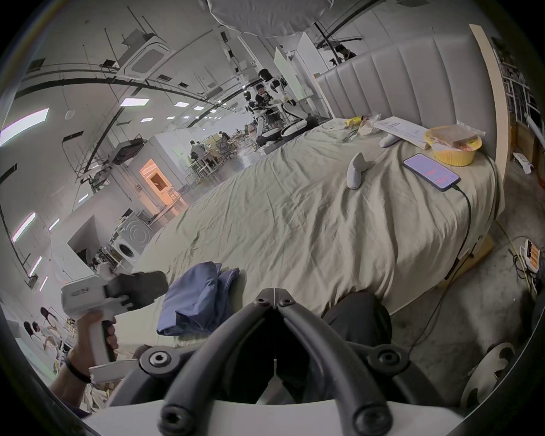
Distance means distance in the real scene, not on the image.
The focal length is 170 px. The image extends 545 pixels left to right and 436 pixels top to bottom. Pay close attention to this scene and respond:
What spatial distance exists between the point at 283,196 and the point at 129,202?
8464 millimetres

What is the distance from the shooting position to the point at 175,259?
630 millimetres

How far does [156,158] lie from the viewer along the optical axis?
5.855 m

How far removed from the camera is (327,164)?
559 millimetres

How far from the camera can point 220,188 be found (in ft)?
3.629

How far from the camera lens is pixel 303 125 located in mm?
2571

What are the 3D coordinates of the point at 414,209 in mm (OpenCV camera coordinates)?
(274, -17, 245)

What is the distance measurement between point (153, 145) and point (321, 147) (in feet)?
25.602

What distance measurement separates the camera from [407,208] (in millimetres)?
258

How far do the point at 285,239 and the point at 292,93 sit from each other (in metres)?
4.160

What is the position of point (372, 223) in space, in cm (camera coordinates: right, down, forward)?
(19.3, 1.0, 28.4)

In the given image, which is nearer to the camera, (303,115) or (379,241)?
(379,241)

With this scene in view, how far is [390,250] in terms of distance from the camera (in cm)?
22.2

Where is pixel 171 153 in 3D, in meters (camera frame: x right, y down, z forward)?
(-4.381, -2.778, 5.983)

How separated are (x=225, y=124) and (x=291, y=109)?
480.9 centimetres

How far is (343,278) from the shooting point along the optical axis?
0.239 metres

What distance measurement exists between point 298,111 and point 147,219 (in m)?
7.202

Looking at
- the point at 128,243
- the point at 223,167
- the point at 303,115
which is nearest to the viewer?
the point at 128,243

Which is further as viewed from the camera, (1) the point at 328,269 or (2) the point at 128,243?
(2) the point at 128,243

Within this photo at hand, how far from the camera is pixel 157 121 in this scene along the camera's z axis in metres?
5.451

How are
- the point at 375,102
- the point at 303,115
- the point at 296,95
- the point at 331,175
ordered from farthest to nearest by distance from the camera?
the point at 296,95
the point at 303,115
the point at 375,102
the point at 331,175

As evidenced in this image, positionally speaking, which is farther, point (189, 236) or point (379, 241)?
point (189, 236)

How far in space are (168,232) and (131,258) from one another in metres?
2.251
